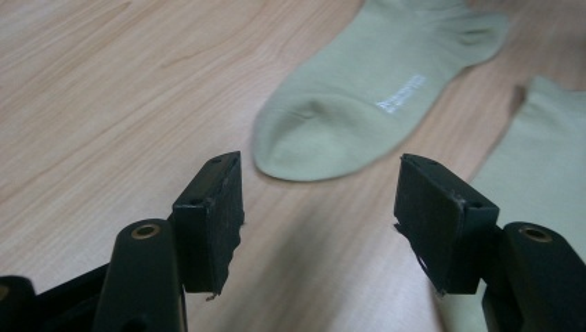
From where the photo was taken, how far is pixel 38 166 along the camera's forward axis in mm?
152

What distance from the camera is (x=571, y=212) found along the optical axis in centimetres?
15.9

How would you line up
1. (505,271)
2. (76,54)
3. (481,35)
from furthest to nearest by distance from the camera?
(481,35) → (76,54) → (505,271)

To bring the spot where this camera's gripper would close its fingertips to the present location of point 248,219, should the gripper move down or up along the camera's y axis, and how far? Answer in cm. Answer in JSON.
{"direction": "down", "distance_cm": 2.0}

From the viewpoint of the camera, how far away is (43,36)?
18.7 centimetres

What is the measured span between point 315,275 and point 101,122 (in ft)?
0.46

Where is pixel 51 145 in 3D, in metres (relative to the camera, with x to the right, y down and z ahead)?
(-0.127, -0.010, 0.157)

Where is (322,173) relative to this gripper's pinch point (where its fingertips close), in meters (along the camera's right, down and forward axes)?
(0.006, -0.002, 0.048)

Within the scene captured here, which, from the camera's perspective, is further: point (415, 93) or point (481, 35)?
point (481, 35)

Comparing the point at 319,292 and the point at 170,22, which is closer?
the point at 319,292

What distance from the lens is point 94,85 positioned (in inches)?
6.83

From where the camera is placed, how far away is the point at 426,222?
85mm

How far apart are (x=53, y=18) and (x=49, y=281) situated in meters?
0.17

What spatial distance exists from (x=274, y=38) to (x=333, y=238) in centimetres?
13.4

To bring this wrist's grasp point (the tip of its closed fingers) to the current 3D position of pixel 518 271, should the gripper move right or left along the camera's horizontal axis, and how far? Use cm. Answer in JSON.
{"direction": "right", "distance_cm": 3.4}

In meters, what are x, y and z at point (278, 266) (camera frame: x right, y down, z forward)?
(-0.006, 0.047, 0.140)

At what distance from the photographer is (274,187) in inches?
6.12

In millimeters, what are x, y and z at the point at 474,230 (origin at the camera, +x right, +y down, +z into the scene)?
(44, 15, 71)

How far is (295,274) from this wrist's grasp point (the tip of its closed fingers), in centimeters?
5.2

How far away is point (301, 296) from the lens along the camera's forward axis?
5.31 inches

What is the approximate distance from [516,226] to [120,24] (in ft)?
0.76

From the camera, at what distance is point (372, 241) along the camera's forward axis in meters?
0.15

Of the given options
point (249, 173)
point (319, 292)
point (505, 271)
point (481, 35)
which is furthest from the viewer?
point (481, 35)

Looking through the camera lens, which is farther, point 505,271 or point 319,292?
point 319,292

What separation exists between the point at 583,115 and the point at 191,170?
0.24 m

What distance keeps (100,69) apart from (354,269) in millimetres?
183

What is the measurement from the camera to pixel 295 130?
169 mm
